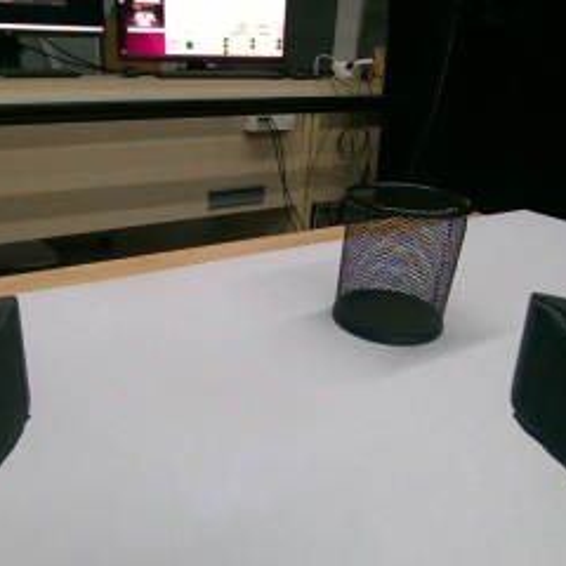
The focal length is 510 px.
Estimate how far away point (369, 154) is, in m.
1.86
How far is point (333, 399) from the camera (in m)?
0.30
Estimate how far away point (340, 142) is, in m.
1.79
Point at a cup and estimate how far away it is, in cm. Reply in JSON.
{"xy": [404, 218], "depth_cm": 32.3}
